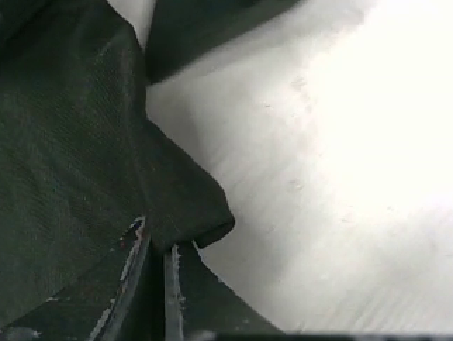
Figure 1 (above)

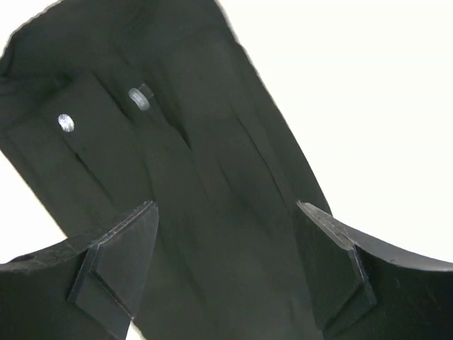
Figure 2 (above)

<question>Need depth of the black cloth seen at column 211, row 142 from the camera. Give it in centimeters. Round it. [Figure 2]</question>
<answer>That's 29 cm.</answer>
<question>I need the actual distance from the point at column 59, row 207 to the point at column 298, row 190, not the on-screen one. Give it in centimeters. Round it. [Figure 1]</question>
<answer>About 9 cm, straight-line.</answer>
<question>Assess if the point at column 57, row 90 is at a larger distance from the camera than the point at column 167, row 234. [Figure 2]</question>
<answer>No.</answer>
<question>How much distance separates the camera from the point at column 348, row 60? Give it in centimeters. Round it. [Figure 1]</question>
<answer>Estimated at 23 cm.</answer>
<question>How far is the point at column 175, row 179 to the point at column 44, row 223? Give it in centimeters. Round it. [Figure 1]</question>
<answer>Roughly 5 cm.</answer>
